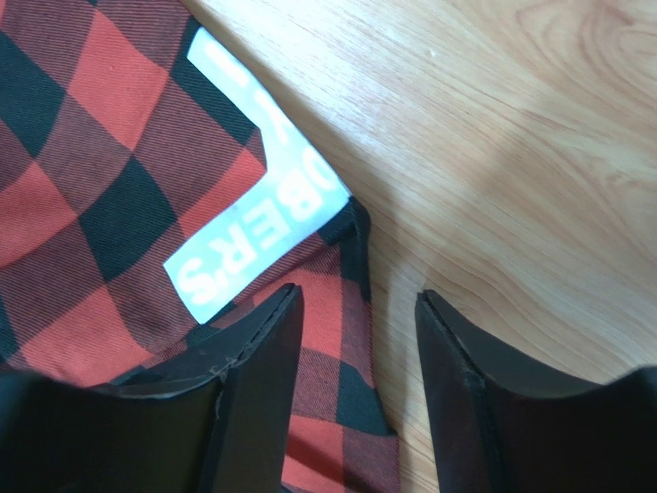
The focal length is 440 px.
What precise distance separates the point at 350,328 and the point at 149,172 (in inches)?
3.77

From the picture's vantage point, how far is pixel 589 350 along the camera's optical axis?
134 mm

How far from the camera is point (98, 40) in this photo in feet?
0.542

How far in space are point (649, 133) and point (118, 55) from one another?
0.566 ft

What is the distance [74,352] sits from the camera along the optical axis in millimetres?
179

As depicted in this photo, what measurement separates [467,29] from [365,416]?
0.139 metres

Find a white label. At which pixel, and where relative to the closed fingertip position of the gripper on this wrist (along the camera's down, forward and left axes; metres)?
[257,221], offset (-0.025, 0.003, 0.034)

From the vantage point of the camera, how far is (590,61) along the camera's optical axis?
0.349ft

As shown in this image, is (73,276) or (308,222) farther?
(73,276)

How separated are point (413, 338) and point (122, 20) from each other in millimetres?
153

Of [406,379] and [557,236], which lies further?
[406,379]

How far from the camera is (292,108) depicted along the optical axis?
0.146 meters

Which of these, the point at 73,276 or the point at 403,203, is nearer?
the point at 403,203

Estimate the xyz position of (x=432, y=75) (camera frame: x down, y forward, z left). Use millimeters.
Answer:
(-49, 124, -30)

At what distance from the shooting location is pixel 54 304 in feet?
0.600

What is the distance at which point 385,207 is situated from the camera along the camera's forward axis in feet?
0.476

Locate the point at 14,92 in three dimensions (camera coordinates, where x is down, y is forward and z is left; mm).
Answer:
(-64, 190, 129)

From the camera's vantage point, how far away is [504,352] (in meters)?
0.086
